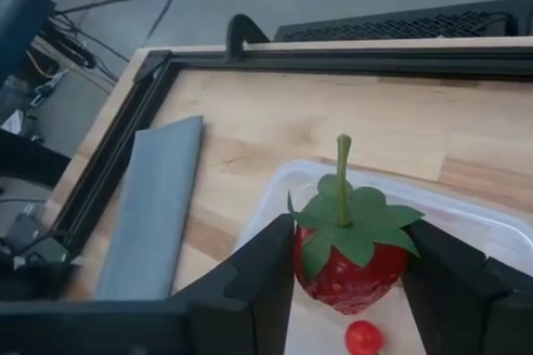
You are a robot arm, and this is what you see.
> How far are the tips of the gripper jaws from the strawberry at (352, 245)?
2.1 centimeters
